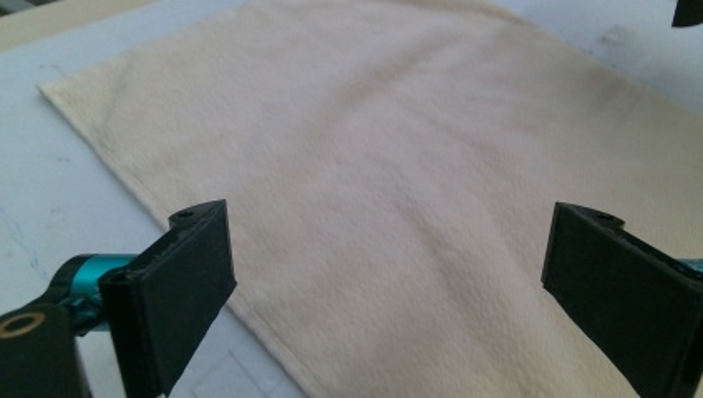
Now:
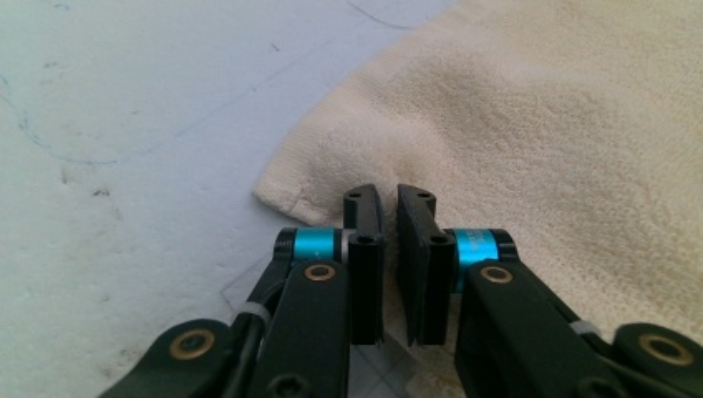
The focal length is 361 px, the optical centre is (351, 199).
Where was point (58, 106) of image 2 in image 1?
[61, 246]
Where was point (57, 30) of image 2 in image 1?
[58, 180]
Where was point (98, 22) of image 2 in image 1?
[92, 172]
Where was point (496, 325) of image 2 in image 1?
on the gripper
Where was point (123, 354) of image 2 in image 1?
out of view
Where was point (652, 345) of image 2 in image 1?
on the gripper
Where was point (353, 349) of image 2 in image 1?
out of view
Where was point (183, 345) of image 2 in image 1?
on the gripper
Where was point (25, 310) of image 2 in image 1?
out of view
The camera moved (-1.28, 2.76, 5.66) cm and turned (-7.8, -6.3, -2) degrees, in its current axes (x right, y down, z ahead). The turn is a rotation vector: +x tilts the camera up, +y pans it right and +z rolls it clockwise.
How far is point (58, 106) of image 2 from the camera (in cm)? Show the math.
Same point in image 1: (61, 246)
Lens distortion: small
Corrected for the turn = (61, 246) rotated by (7.8, 6.3, 2) degrees = (122, 186)
Parallax in y = 186 - 106 = 80 px
Pixels from centre = 186 - 199 = -13 px
Depth = (focal length * move down - pixels from centre * move ahead) / parallax = (361 * 2.76 - (-13) * 5.66) / 80 = (996.36 - (-73.58)) / 80 = 1069.94 / 80 = 13.4 cm
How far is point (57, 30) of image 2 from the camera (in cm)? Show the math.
Same point in image 1: (58, 180)
Lens distortion: small
Corrected for the turn = (58, 180) rotated by (7.8, 6.3, 2) degrees = (116, 124)
Parallax in y = 124 - 30 = 94 px
Pixels from centre = 124 - 199 = -75 px
Depth = (focal length * move down - pixels from centre * move ahead) / parallax = (361 * 2.76 - (-75) * 5.66) / 94 = (996.36 - (-424.5)) / 94 = 1420.86 / 94 = 15.1 cm
